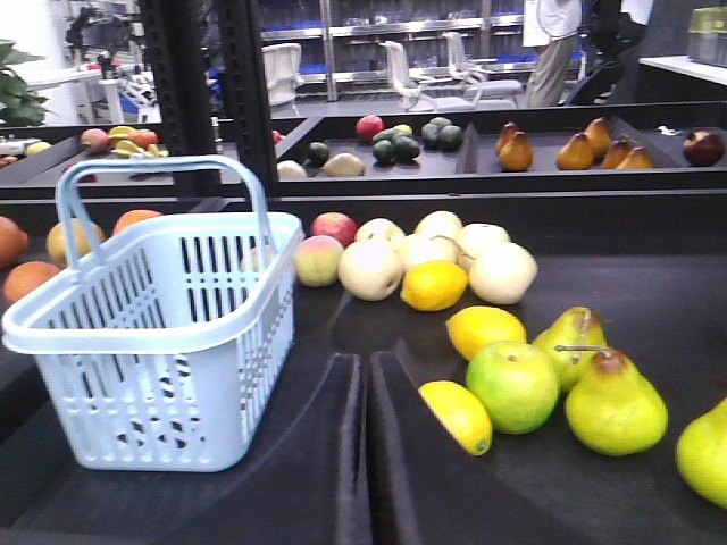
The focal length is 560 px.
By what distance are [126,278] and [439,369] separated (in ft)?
1.144

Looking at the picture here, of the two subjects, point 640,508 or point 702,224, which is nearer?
point 640,508

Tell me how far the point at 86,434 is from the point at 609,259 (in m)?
0.721

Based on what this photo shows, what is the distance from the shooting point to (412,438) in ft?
0.273

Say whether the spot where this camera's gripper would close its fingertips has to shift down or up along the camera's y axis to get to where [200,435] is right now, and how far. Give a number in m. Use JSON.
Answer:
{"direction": "down", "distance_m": 0.116}

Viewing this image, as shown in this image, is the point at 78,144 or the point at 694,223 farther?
the point at 78,144

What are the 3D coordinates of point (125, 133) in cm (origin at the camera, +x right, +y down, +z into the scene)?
(-75.7, -39.4, 181.9)

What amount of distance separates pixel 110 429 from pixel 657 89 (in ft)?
9.972

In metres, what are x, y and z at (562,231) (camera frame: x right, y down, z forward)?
(0.336, -0.041, 0.940)

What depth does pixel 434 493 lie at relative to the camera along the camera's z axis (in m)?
0.069

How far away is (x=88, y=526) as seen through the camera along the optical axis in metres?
0.441

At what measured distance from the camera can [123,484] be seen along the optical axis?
479 millimetres

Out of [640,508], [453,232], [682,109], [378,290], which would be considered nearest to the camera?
[640,508]

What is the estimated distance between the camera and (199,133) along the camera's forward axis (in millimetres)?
1040

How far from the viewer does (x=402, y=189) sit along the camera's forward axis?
41.70 inches

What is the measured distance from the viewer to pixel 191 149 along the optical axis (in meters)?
1.031

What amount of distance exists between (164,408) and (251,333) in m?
0.089

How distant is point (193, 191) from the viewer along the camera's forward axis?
1059 mm

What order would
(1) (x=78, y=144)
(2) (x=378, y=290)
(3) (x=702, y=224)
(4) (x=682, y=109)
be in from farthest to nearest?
(1) (x=78, y=144) → (4) (x=682, y=109) → (3) (x=702, y=224) → (2) (x=378, y=290)

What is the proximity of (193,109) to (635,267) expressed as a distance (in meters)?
0.780

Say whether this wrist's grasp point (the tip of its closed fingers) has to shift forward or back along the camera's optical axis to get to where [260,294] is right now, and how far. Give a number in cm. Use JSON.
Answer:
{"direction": "forward", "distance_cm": 33.9}

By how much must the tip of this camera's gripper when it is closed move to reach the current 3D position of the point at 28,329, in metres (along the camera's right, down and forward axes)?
(-0.244, 0.025, 0.298)

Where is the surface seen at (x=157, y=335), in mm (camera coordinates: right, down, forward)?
(-144, 57, 400)

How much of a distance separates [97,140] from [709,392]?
5.771 feet

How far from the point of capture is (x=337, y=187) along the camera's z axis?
42.34 inches

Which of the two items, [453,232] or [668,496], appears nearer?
[668,496]

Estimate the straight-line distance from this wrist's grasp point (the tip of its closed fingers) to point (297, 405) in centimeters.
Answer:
46.3
